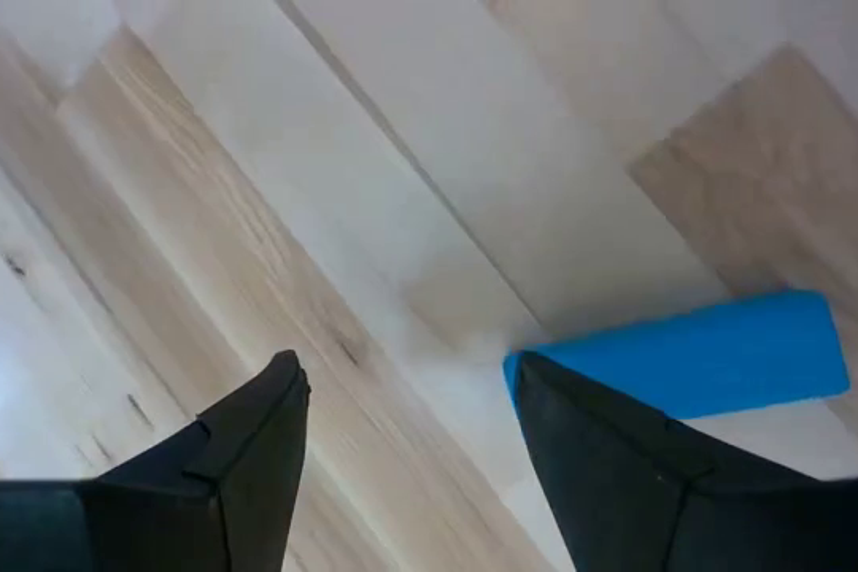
Measured at the fingertips, my distance to the blue block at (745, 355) is 8.6 centimeters.
